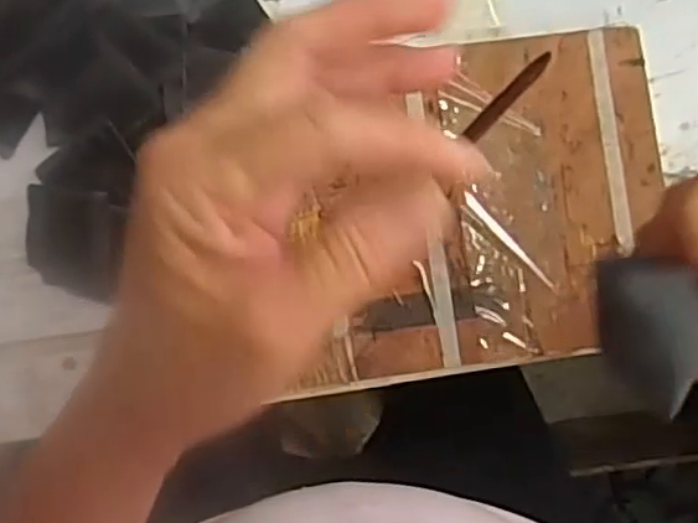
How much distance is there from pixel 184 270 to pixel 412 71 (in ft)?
0.305

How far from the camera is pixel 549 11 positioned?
17.95 inches

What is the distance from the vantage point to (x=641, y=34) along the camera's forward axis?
0.452 meters

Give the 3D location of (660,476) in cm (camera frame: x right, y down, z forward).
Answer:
(43.4, 30.2, 112.0)

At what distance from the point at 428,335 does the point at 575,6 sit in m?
0.212

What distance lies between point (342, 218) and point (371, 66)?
60mm

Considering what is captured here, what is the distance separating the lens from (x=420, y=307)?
0.425m

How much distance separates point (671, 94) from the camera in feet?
1.501

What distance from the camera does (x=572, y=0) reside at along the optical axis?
0.456 meters

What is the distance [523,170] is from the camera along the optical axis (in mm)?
438

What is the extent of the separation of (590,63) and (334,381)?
9.09 inches

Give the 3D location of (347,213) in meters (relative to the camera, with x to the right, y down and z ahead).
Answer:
(-0.001, -0.011, 0.182)

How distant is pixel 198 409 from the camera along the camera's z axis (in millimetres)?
183

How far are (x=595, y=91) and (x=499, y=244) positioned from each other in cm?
10.5

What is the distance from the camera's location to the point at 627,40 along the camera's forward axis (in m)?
0.449

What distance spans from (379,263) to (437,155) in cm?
2.9

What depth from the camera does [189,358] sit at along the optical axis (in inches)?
7.04

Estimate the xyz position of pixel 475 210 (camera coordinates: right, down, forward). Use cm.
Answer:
(6.9, -2.9, 43.4)
